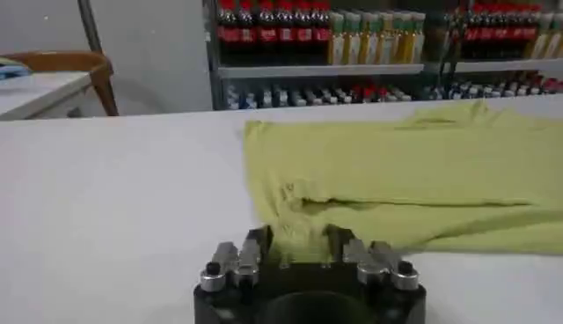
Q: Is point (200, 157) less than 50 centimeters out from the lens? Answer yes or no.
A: Yes.
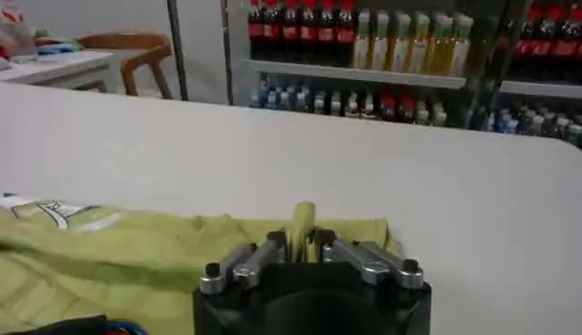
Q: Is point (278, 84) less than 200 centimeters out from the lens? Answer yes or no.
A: Yes.
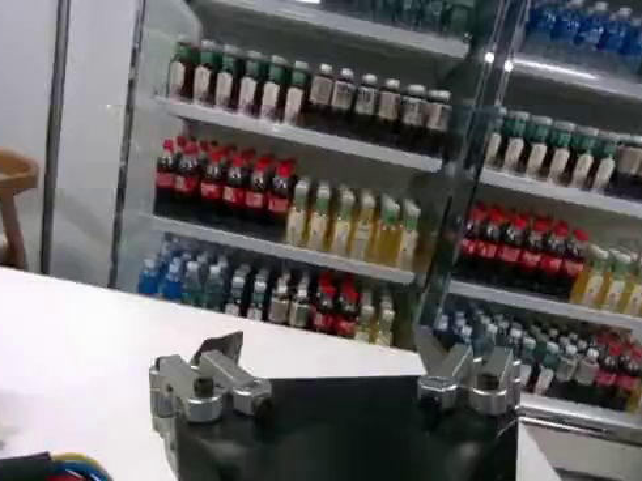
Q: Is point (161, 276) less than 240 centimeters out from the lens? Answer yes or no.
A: Yes.
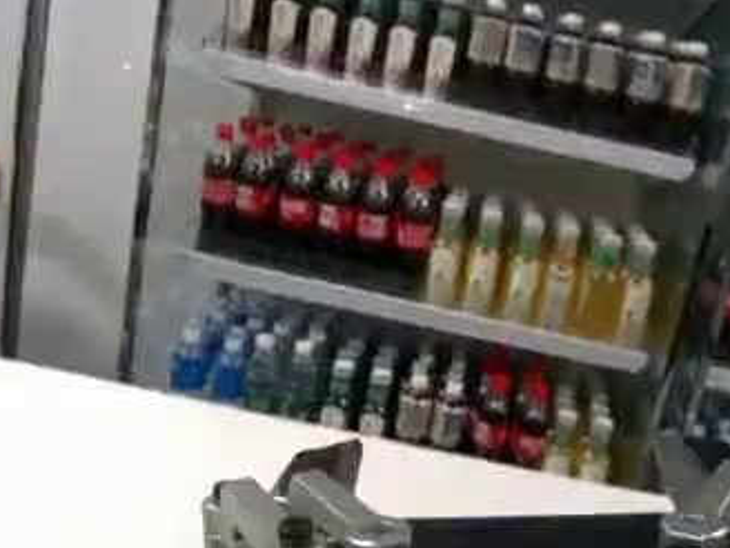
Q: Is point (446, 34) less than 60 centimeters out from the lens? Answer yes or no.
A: No.
